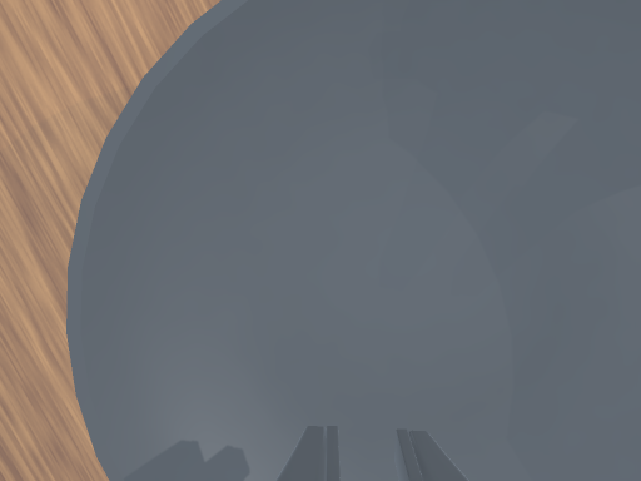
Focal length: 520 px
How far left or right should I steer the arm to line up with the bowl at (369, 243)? 3 mm to the right.
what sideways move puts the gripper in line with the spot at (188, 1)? Roughly 43 mm to the left for the spot at (188, 1).
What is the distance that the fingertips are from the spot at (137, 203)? Roughly 69 mm.
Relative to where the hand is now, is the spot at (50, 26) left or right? Left, no doubt.
